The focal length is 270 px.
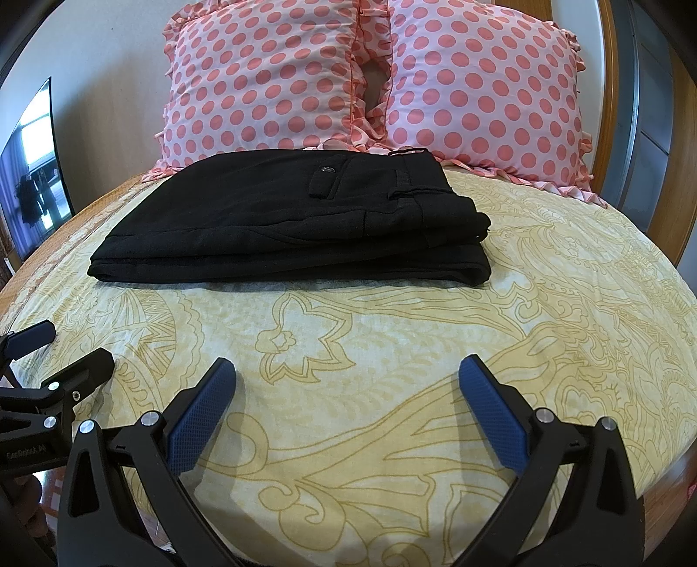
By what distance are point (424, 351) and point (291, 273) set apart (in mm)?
90

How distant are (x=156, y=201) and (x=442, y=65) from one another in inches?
17.33

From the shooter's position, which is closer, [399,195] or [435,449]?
[435,449]

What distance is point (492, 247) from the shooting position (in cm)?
19.4

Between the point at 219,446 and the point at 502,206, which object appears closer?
the point at 219,446

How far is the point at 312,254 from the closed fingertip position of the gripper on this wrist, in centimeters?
6.1

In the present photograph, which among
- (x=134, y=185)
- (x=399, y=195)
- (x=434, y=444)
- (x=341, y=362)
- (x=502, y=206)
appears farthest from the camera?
(x=134, y=185)

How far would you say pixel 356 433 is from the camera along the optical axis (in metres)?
0.094

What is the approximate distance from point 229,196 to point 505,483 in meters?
0.278

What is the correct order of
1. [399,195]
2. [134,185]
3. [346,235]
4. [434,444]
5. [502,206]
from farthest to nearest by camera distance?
[134,185]
[502,206]
[399,195]
[346,235]
[434,444]

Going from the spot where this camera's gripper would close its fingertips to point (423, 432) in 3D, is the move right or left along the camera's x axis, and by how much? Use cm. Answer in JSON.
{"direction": "right", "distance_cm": 2.9}

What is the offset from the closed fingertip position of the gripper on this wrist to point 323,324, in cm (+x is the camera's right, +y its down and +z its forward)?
(-1.3, -1.5, 0.9)

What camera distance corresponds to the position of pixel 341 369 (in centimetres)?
11.7

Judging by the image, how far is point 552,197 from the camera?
12.31 inches

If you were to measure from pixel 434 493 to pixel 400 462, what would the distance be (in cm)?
1.9

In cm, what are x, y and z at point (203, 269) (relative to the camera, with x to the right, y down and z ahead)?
(-9.3, -0.9, 15.8)

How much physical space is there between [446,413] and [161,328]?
0.524 ft

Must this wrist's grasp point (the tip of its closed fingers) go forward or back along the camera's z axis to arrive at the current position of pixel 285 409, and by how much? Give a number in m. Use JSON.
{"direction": "back", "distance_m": 0.028}

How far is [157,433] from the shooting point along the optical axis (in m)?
0.056

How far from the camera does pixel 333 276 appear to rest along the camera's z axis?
162 mm

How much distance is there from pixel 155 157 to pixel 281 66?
0.500 m

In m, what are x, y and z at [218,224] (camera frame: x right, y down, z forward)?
(-0.089, -0.041, 0.170)

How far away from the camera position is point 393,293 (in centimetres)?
15.5

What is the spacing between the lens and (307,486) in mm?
76

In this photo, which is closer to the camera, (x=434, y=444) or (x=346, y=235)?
(x=434, y=444)

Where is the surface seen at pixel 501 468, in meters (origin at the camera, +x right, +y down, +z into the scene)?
(0.061, 0.073, 0.074)

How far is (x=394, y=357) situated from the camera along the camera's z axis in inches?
4.77
